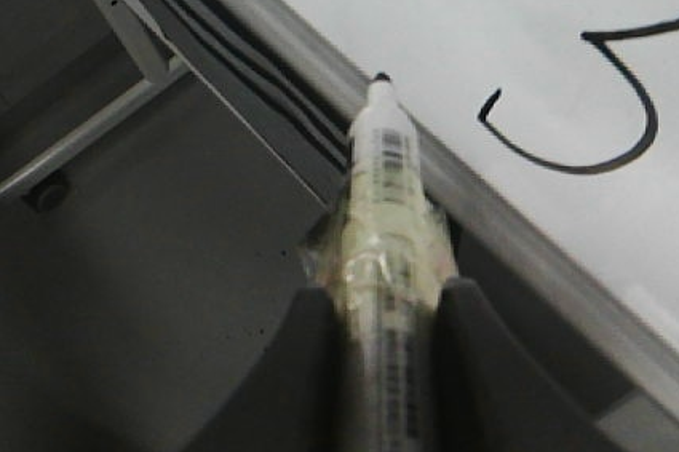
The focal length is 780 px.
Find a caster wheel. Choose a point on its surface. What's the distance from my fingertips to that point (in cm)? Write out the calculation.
Where the fingertips would meet: at (393, 342), depth: about 11.7 cm
Caster wheel: at (47, 195), depth: about 119.7 cm
Forward = object depth - fingertip depth = 119.7 - 11.7 = 108.0 cm
Right of the fingertips: about -52.0 cm
Down from the fingertips: about 6.8 cm
Distance = sqrt(forward^2 + right^2 + down^2) = sqrt(108.0^2 + (-52.0)^2 + 6.8^2) = 120.1 cm
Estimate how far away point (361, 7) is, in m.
0.283
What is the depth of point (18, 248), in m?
1.174
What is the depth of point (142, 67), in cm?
117.2
